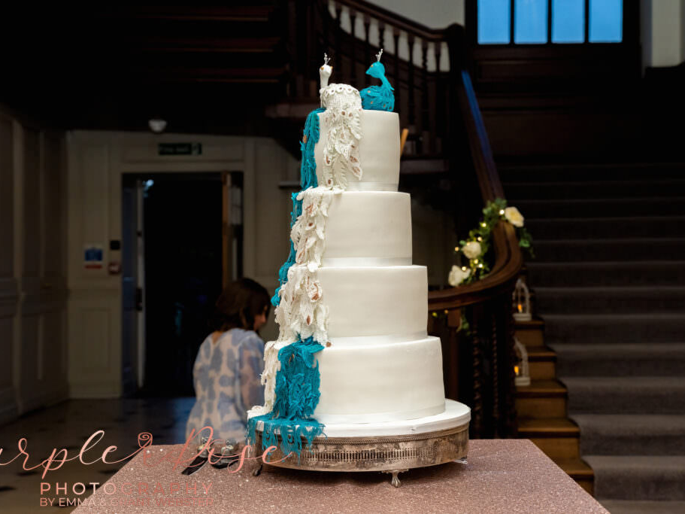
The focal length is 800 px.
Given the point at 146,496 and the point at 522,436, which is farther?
the point at 522,436

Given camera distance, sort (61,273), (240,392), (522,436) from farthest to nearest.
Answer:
(61,273) → (522,436) → (240,392)

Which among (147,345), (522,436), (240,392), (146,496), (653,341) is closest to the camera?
(146,496)

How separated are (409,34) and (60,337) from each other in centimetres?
472

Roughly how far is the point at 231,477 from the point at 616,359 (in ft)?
10.5

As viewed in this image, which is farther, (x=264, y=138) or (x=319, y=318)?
(x=264, y=138)

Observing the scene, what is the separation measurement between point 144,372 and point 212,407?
21.1 feet

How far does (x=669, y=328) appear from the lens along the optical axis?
5135 millimetres

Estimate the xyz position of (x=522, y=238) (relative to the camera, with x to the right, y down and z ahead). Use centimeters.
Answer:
(114, -11, 508)

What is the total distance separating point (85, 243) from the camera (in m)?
8.53

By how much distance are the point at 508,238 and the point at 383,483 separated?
2.32 m

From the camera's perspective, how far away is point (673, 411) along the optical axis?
4510 millimetres

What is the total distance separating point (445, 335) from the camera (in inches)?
297

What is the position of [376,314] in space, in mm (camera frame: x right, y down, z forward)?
(96, 164, 2262)

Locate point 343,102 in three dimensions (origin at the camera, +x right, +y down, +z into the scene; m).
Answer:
(0.00, -0.44, 2.30)

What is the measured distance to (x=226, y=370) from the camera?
314 centimetres

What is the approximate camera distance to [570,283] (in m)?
5.79

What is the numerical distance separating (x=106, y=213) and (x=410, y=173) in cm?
349

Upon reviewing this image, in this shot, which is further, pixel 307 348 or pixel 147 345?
pixel 147 345

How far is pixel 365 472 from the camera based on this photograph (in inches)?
92.9

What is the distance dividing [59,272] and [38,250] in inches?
19.5

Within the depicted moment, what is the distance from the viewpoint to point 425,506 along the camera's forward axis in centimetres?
201

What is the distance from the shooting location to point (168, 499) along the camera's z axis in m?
2.11
